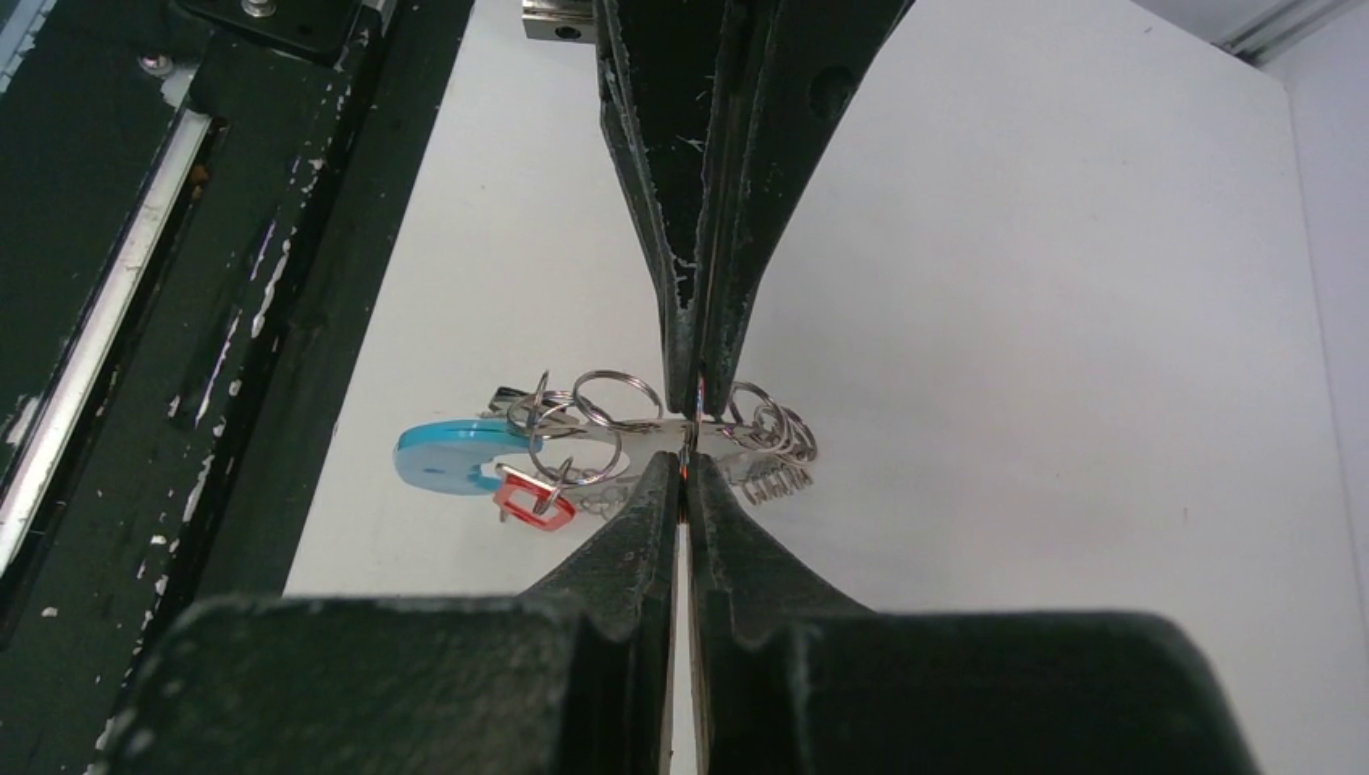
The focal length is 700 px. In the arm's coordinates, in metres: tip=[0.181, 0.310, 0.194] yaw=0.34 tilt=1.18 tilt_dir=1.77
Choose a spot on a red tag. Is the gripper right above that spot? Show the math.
Red tag: pixel (520, 483)
Where the gripper would land: (554, 528)
Gap right in the image ≈ -0.027 m
Gap up in the image ≈ 0.003 m
Image right, in the arm's axes = (cos(yaw), sin(yaw)) = (cos(0.34), sin(0.34)) = (0.943, 0.333)
Image up, in the arm's axes = (-sin(yaw), cos(yaw)) = (-0.333, 0.943)
Move = gap right × image right + gap up × image up = -0.027 × (0.943, 0.333) + 0.003 × (-0.333, 0.943) = (-0.026, -0.006) m
New position = tip + move = (0.181, 0.310) + (-0.026, -0.006) = (0.155, 0.304) m
Distance to move = √((-0.026)² + (-0.006)²) = 0.027 m
Lined up (within 0.02 m)? 0.027 ≥ 0.02, so no
